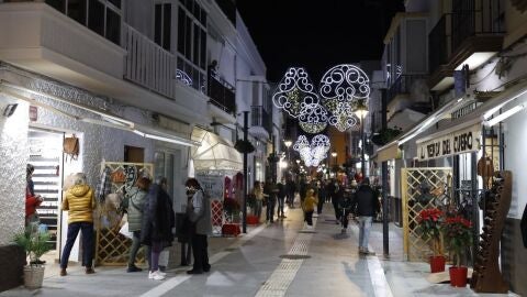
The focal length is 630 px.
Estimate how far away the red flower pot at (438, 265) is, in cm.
1207.0
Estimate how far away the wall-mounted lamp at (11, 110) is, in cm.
996.1
